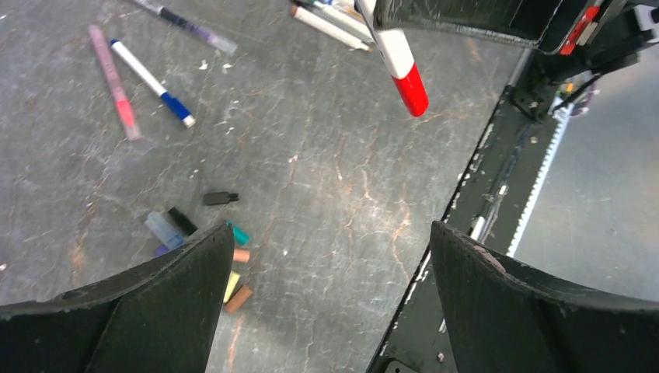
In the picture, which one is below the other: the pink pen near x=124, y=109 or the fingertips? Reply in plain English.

The fingertips appear below the pink pen near x=124, y=109 in the picture.

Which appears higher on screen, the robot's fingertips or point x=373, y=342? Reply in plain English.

In the picture, the robot's fingertips appear higher than point x=373, y=342.

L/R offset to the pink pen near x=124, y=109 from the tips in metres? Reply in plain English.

About 0.207 m to the left, I think.

